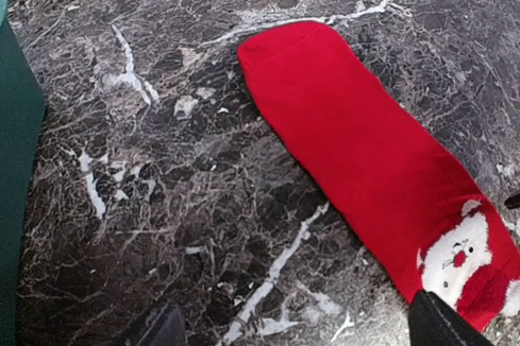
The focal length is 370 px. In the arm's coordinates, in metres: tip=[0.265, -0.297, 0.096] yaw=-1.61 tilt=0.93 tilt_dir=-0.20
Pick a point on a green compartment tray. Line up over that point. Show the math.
Green compartment tray: at (1, 101)
Where the gripper would land: (258, 309)
Error right in the picture: about -0.126 m
Error up in the picture: about 0.073 m
Picture right, in the arm's axes = (cos(yaw), sin(yaw)) = (cos(-1.61), sin(-1.61)) = (-0.039, -0.999)
Picture up, in the arm's axes = (-sin(yaw), cos(yaw)) = (0.999, -0.039)
Move = error right * picture right + error up * picture up = -0.126 * (-0.039, -0.999) + 0.073 * (0.999, -0.039) = (0.078, 0.123) m
Target = tip + move = (0.265, -0.297) + (0.078, 0.123) = (0.343, -0.174) m
Distance to move = sqrt(0.078^2 + 0.123^2) = 0.146 m
Already lined up (within 0.02 m)? 0.146 >= 0.02, so no
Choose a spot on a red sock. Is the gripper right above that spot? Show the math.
Red sock: at (409, 201)
Where the gripper would land: (258, 309)
Error right in the picture: about 0.083 m
Error up in the picture: about 0.056 m
Picture right, in the arm's axes = (cos(yaw), sin(yaw)) = (cos(-1.61), sin(-1.61)) = (-0.039, -0.999)
Picture up, in the arm's axes = (-sin(yaw), cos(yaw)) = (0.999, -0.039)
Move = error right * picture right + error up * picture up = 0.083 * (-0.039, -0.999) + 0.056 * (0.999, -0.039) = (0.053, -0.085) m
Target = tip + move = (0.265, -0.297) + (0.053, -0.085) = (0.318, -0.382) m
Distance to move = sqrt(0.053^2 + (-0.085)^2) = 0.100 m
Lined up (within 0.02 m)? 0.100 >= 0.02, so no
